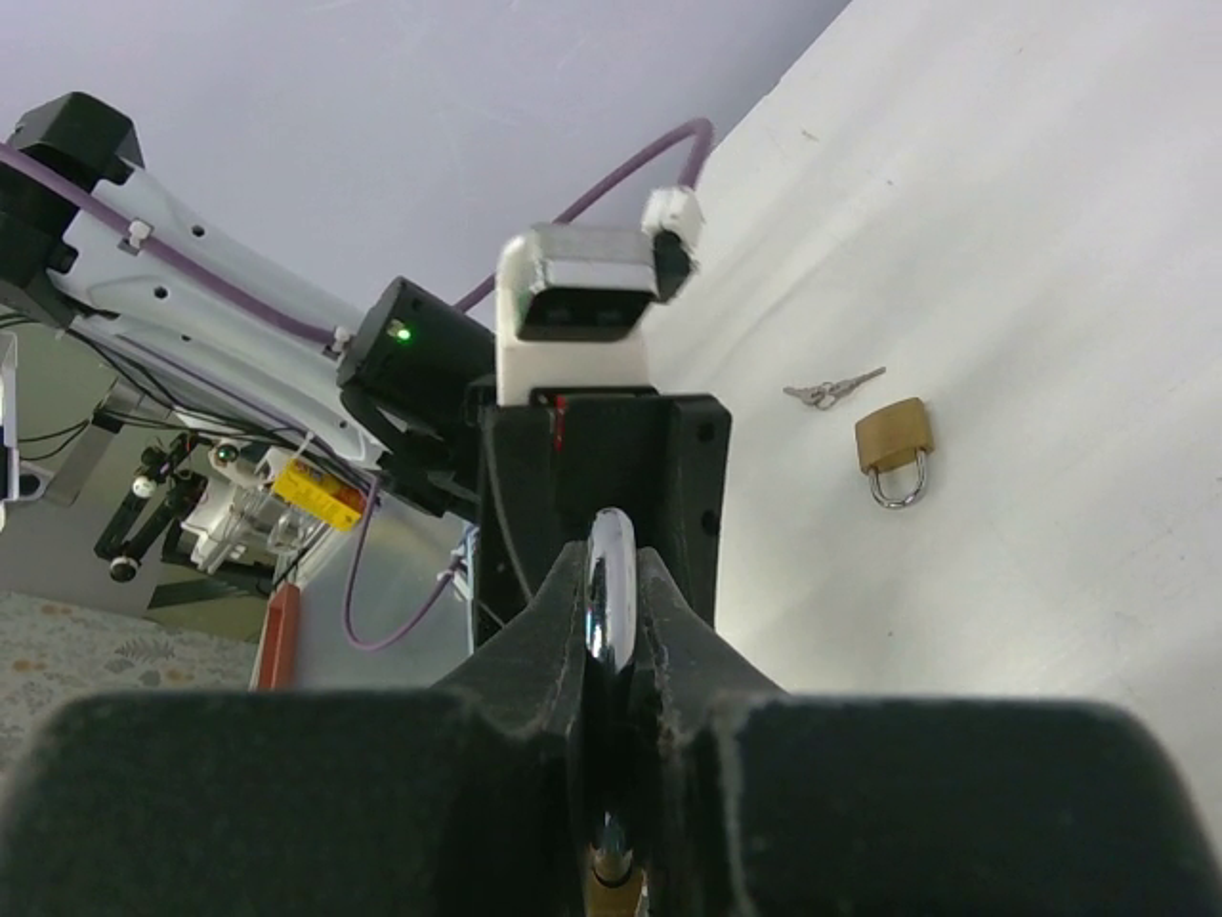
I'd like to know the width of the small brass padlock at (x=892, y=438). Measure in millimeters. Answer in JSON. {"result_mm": 36}
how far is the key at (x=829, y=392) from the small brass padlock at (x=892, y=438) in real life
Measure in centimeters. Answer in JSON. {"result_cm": 7.4}
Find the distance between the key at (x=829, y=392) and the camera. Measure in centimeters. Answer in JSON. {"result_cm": 44.9}
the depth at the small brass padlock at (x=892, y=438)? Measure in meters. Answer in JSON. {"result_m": 0.382}
